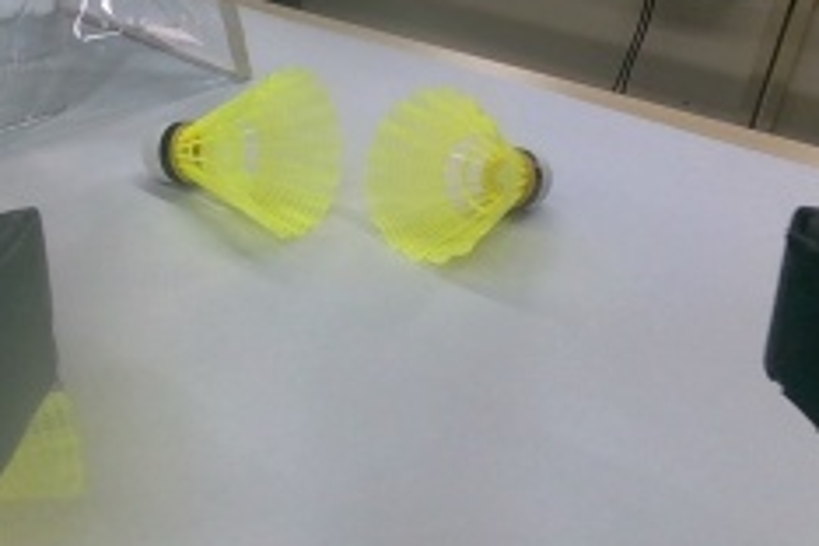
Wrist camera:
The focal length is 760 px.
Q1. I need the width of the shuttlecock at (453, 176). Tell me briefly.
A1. Maybe 6.0cm.

